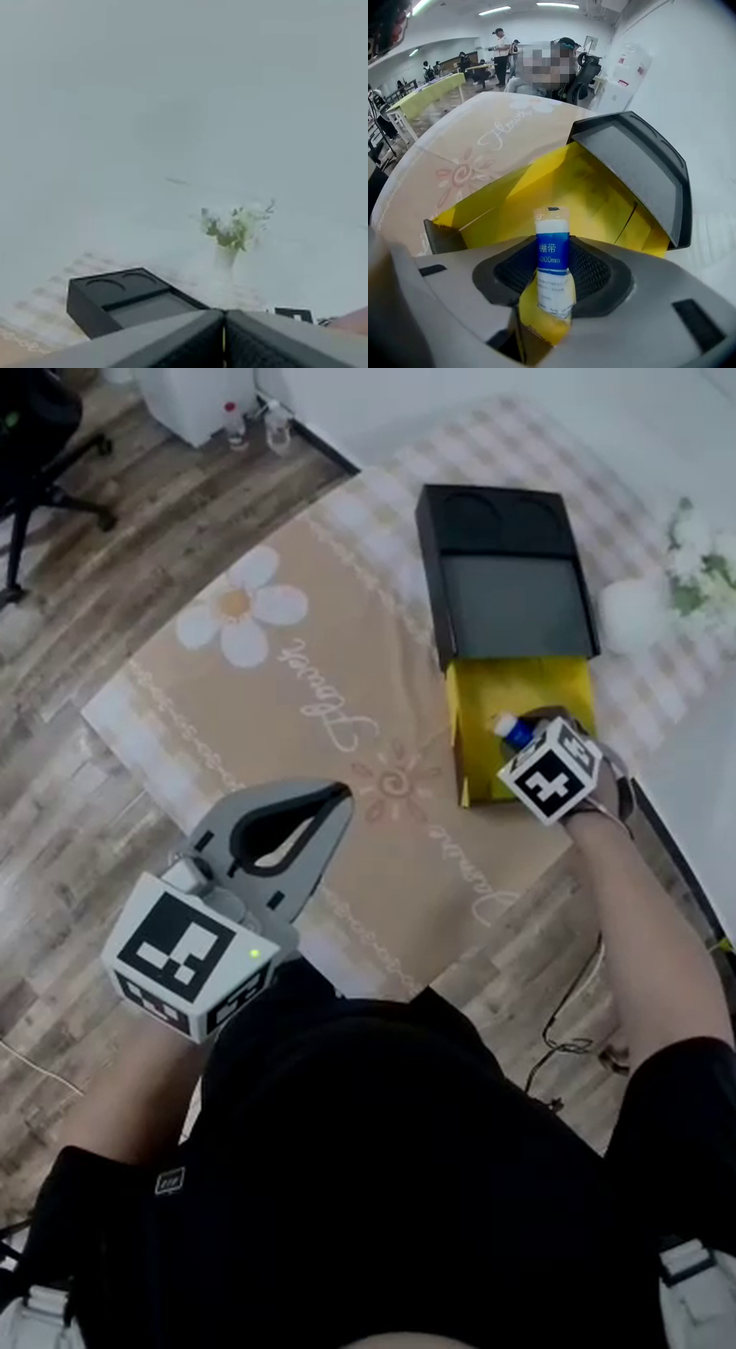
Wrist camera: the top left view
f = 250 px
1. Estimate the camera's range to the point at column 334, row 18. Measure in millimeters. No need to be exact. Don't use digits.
seven hundred seventy-five millimetres
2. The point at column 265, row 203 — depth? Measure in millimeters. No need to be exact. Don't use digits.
eight hundred thirty millimetres
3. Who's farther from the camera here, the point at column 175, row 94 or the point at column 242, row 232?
the point at column 175, row 94
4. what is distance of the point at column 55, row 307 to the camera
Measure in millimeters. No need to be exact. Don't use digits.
five hundred millimetres
